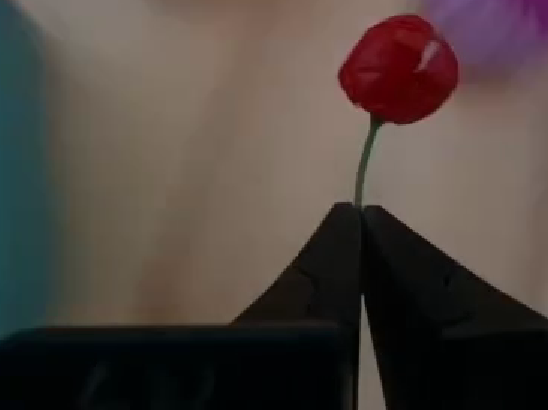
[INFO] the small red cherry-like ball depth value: 105 millimeters.
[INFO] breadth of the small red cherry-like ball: 23 millimeters.
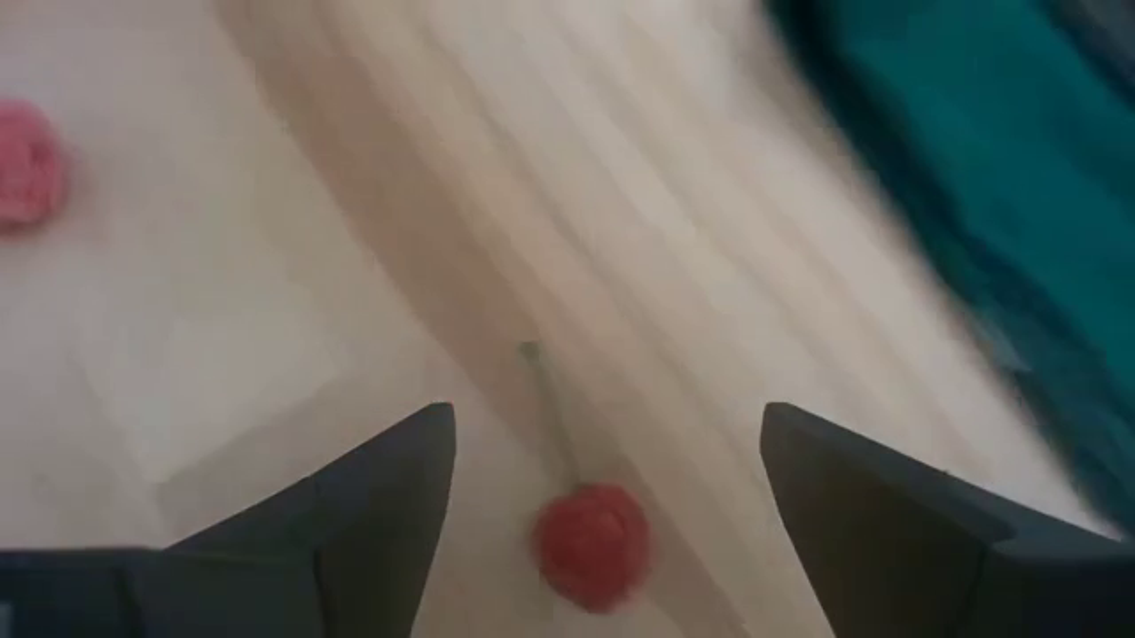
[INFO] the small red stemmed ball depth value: 130 millimeters.
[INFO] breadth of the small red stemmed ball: 28 millimeters.
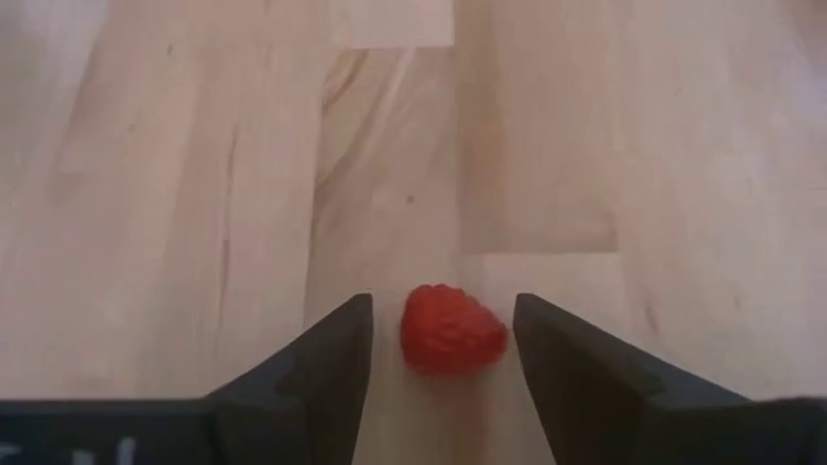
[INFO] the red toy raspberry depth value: 105 millimeters.
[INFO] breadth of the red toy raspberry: 28 millimeters.
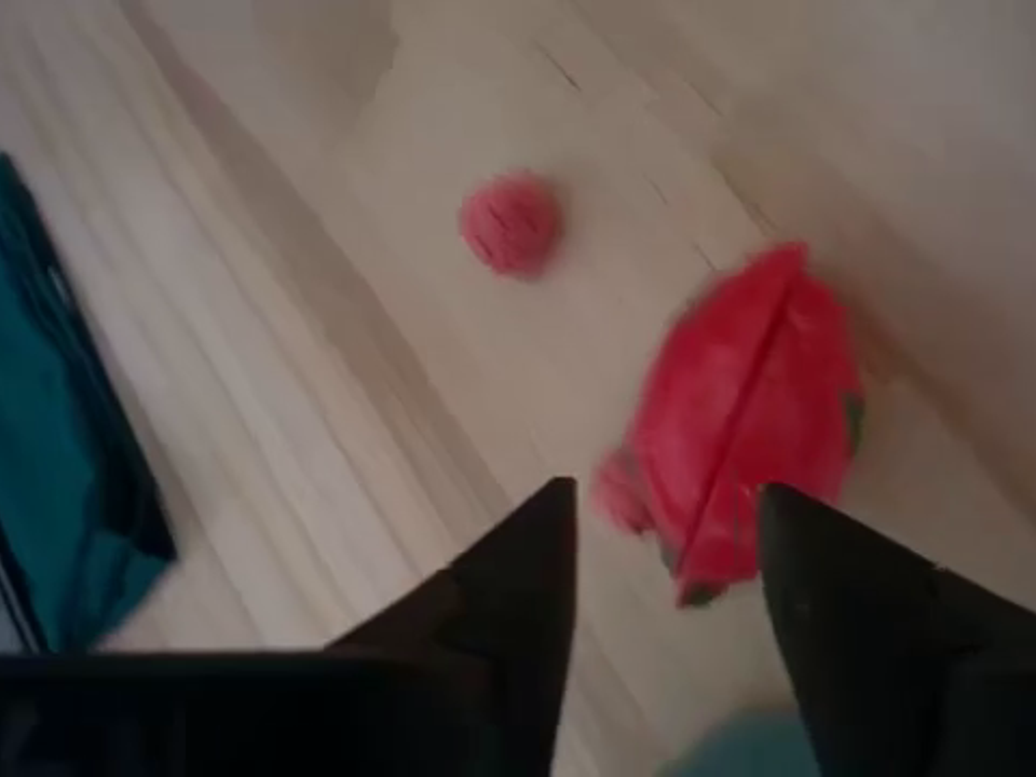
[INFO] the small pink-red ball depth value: 185 millimeters.
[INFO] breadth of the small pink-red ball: 28 millimeters.
